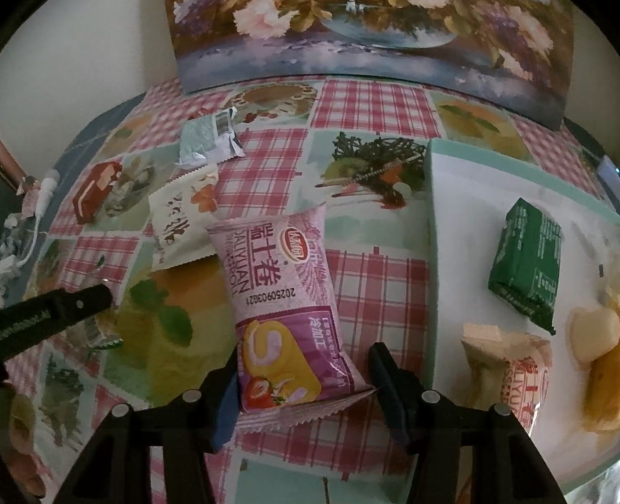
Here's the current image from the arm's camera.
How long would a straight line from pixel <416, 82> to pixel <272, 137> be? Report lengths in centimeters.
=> 21.5 cm.
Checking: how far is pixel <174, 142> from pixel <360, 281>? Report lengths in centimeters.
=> 25.2 cm.
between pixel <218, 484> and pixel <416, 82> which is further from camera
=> Pixel <416, 82>.
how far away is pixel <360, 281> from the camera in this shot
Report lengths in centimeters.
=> 14.1 cm.
